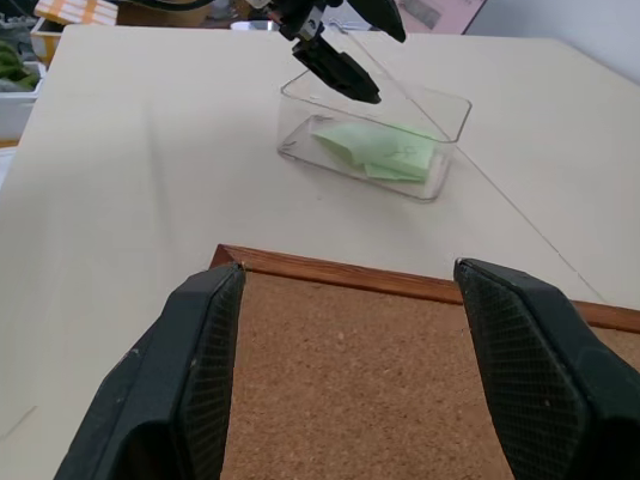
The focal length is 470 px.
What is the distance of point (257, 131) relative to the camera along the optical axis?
0.44 metres

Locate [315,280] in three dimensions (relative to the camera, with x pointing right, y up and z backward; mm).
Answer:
(-3, -25, -288)

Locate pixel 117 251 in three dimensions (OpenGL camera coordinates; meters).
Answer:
(-0.129, -0.008, -0.294)

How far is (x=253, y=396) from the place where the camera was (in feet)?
0.72

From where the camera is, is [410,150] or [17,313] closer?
[17,313]

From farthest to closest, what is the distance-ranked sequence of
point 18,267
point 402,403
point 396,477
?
point 18,267 → point 402,403 → point 396,477

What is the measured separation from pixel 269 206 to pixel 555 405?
29.9cm

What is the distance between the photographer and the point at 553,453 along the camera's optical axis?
6.5 cm

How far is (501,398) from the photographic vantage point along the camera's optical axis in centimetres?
8.2

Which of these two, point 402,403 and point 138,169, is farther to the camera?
point 138,169

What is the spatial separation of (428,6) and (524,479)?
1.05 meters

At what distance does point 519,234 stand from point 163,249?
0.867 ft

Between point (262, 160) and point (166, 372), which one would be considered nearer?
point (166, 372)

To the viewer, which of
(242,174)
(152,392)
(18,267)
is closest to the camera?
(152,392)

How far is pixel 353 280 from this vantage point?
0.29 m

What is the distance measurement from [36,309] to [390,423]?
0.648 ft

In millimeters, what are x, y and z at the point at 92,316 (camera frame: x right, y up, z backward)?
(-125, -42, -253)

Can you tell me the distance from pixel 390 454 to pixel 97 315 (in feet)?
0.56

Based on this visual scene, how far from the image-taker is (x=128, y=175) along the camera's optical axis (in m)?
0.36

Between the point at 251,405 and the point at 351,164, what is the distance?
9.36 inches

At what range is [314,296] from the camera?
275 mm

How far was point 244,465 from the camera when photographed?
196 mm

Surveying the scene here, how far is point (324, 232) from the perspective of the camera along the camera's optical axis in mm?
335
